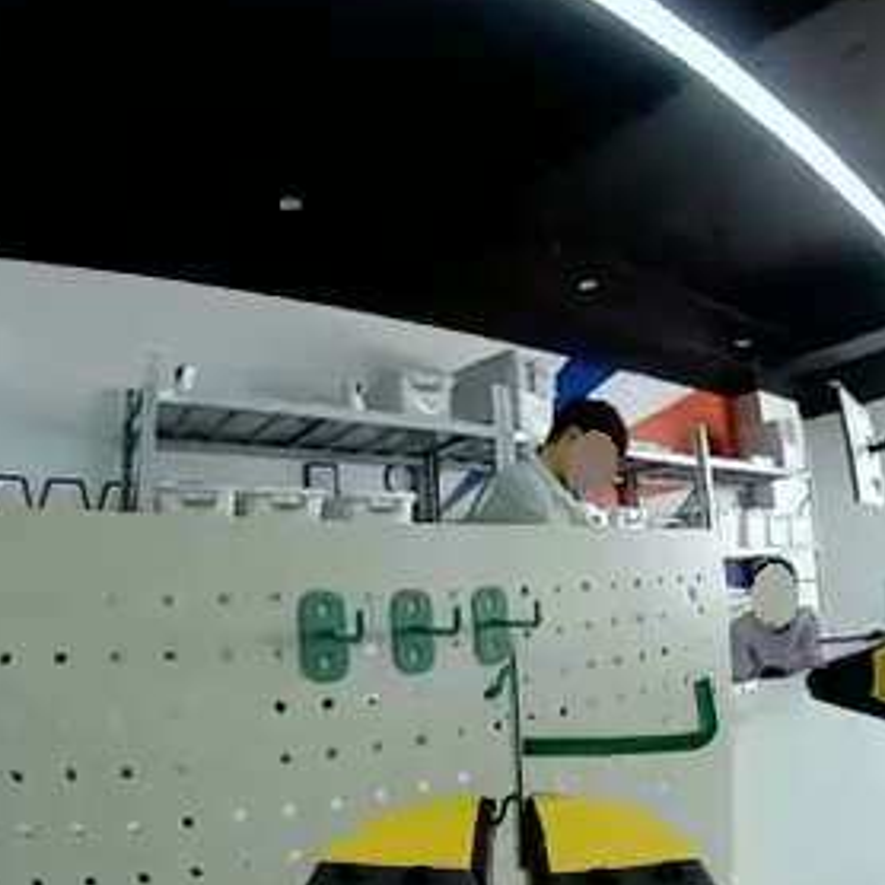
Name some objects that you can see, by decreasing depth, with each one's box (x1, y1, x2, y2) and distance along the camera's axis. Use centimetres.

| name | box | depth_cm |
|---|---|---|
| white storage bin | [732, 392, 805, 471] | 467.5 |
| metal shelving rack | [621, 427, 793, 532] | 376.4 |
| white storage bin | [452, 350, 560, 442] | 328.3 |
| white storage bin | [369, 369, 452, 417] | 292.4 |
| white storage bin | [325, 490, 417, 522] | 255.9 |
| white storage bin | [236, 487, 328, 522] | 234.9 |
| white storage bin | [153, 481, 236, 516] | 202.1 |
| metal shelving rack | [118, 360, 519, 522] | 201.0 |
| green pegboard hook | [471, 586, 544, 665] | 37.7 |
| green pegboard hook | [388, 589, 462, 675] | 34.5 |
| green pegboard hook | [296, 589, 366, 684] | 31.3 |

